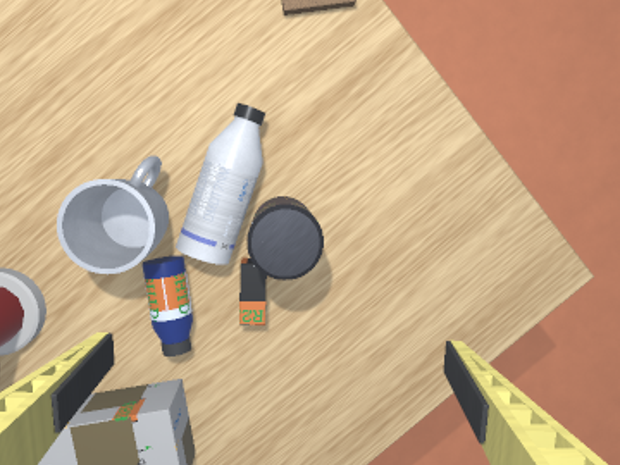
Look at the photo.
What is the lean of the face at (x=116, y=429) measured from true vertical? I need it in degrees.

89

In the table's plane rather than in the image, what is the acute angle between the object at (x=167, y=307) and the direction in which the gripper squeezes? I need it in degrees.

82

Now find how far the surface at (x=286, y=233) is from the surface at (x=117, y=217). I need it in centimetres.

20.9

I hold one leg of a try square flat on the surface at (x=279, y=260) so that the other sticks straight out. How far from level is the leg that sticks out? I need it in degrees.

90

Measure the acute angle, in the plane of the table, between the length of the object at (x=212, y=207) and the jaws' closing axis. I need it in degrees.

72

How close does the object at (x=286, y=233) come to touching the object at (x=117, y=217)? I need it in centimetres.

8.2

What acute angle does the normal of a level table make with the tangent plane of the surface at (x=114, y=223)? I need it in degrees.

89

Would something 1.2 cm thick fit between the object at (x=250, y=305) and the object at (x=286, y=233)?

No.

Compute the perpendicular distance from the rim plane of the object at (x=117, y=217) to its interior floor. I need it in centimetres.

8.7

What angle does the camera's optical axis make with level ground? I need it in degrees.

82

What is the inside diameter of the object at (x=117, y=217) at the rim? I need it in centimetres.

7.5

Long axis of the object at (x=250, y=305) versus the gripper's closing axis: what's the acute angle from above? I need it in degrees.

89

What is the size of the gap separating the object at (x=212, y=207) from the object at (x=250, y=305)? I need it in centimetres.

1.1

